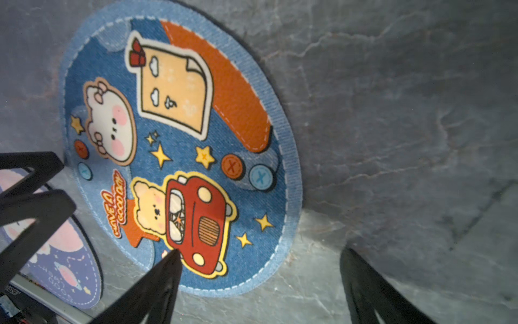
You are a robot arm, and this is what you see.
[request] If the end effector should aim straight at the blue car-print coaster at (182, 158), what in-plane move is needed, in m? A rough figure will do.
[reply] left: 0.05 m, up: 0.04 m
[request] What's the distance from my viewpoint to the blue car-print coaster at (182, 158), in m? A rough figure will do.
[reply] about 0.11 m
